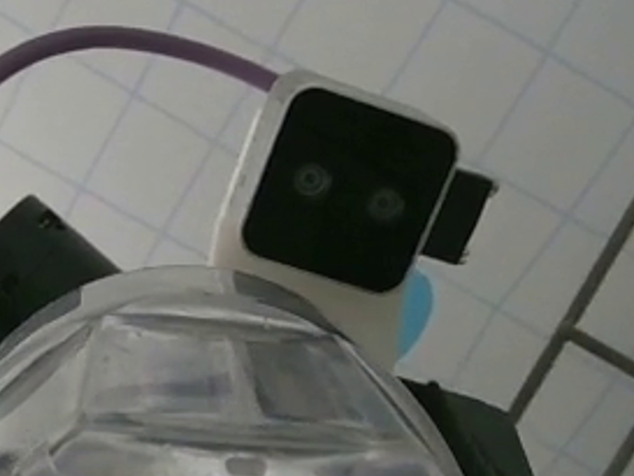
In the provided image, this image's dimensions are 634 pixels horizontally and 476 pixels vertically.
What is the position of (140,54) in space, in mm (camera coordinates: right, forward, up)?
(-131, 661, 135)

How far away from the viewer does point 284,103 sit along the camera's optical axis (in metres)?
0.201

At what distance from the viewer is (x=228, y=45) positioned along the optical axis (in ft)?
2.176

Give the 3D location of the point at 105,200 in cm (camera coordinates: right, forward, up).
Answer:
(-16.0, 67.5, 2.8)

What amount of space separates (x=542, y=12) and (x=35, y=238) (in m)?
0.504

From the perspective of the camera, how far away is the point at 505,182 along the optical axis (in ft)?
2.270

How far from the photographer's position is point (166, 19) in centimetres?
65.7

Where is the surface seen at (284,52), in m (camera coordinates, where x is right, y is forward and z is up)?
(-0.025, 0.667, 0.135)

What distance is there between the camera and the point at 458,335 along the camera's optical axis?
705mm

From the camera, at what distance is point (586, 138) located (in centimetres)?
69.1

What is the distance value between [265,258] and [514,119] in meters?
0.511

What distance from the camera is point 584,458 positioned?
72.5 cm

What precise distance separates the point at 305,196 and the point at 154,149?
485 mm

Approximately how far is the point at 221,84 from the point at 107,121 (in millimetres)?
89

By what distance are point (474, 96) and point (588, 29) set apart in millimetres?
92

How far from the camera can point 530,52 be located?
680 mm

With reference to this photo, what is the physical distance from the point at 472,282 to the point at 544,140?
0.115m

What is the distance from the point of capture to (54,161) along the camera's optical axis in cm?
66.7
